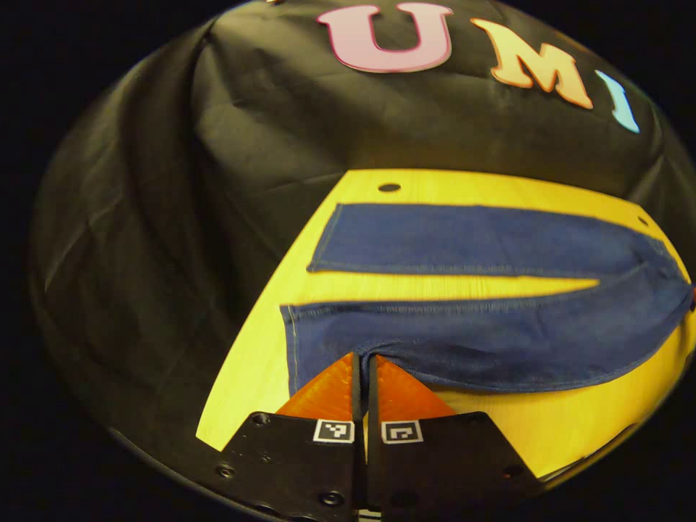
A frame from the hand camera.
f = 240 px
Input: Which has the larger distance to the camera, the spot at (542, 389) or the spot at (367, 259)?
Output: the spot at (367, 259)
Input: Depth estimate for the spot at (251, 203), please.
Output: 60.0 centimeters
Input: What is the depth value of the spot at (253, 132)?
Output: 45.7 centimeters
